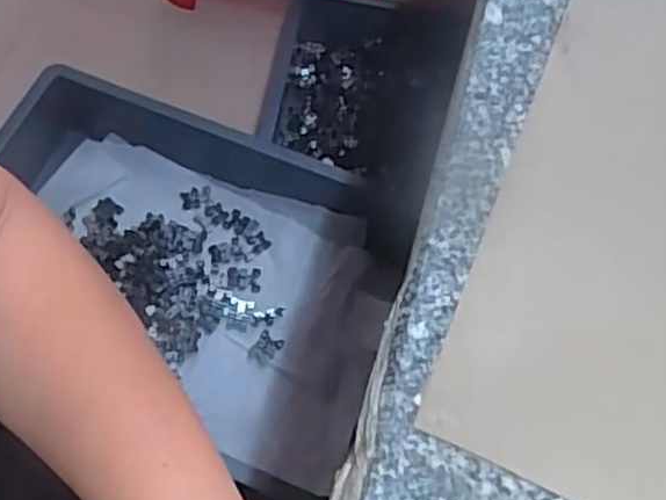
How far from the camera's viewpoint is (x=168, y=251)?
3.510ft

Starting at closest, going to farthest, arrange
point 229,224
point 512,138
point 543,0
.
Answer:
1. point 512,138
2. point 543,0
3. point 229,224

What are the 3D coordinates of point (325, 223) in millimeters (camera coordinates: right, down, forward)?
(-12, -39, 1108)

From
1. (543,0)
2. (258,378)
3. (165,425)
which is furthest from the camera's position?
(258,378)

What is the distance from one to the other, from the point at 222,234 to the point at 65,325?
811 mm

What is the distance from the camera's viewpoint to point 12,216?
0.314m

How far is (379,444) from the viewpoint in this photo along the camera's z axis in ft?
1.127

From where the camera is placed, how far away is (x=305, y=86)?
1.402m

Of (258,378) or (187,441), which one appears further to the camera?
(258,378)

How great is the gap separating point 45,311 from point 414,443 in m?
0.172

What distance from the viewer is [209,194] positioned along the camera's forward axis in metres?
1.137

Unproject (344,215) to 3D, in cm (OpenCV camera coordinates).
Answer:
(1.4, -5.0, 109.1)

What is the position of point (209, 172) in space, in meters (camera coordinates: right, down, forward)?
(-0.190, -0.120, 1.143)

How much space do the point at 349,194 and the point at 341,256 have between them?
3.76 inches

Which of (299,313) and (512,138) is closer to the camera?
(512,138)

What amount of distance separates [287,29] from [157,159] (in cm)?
49.1

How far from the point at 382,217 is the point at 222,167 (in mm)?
255

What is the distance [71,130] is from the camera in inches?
46.21

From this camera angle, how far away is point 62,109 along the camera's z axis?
45.35 inches

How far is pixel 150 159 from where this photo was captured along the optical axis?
1.143m

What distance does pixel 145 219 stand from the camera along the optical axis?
1.109 metres

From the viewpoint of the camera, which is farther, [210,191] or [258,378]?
[210,191]

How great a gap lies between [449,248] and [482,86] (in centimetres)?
11.3
